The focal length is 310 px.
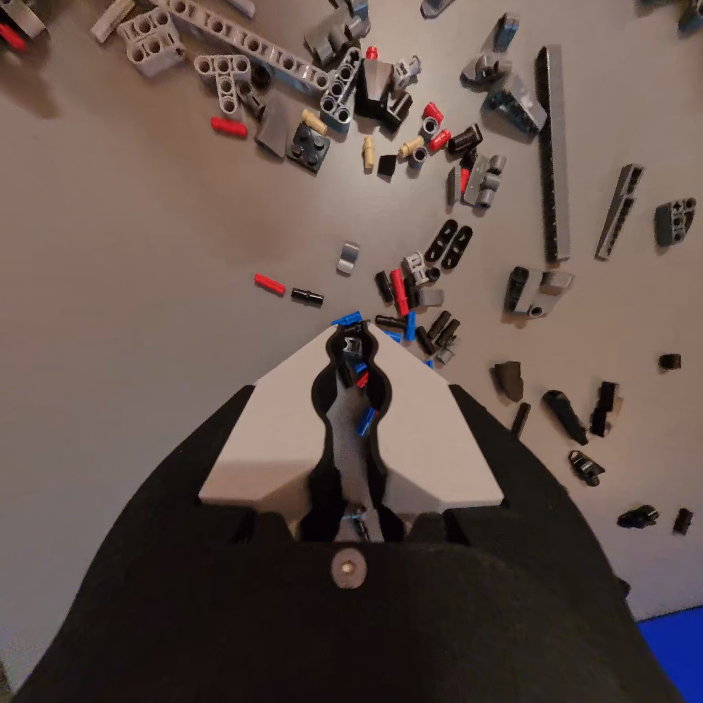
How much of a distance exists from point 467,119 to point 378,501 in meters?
0.205

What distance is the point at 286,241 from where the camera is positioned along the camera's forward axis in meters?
0.155

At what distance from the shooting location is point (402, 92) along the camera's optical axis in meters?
0.146

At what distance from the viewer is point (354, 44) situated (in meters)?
0.145

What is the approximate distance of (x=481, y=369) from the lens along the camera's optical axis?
17.3 cm

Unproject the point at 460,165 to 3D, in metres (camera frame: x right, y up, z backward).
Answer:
(0.056, 0.095, -0.158)

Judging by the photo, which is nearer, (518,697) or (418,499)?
(518,697)

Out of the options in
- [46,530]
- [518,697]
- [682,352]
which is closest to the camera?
[518,697]

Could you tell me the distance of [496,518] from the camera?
0.060 metres

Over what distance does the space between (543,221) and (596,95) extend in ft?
0.224

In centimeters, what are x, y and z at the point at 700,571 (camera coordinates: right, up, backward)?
(23.4, -14.8, -20.3)

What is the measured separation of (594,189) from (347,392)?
173 millimetres

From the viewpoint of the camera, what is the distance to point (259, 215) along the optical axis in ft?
0.499

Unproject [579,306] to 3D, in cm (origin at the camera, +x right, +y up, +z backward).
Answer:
(12.9, 2.5, -17.4)

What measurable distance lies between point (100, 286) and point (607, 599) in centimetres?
20.2

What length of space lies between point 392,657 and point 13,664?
254mm

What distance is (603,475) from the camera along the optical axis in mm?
188

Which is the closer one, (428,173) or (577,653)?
(577,653)

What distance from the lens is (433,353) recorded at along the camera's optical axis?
162mm

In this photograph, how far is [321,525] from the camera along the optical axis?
0.559 feet

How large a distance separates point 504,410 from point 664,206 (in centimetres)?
13.9

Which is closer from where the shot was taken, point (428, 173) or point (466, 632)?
point (466, 632)

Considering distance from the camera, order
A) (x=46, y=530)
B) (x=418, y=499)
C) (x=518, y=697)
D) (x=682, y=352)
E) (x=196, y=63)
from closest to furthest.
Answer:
(x=518, y=697)
(x=418, y=499)
(x=196, y=63)
(x=46, y=530)
(x=682, y=352)
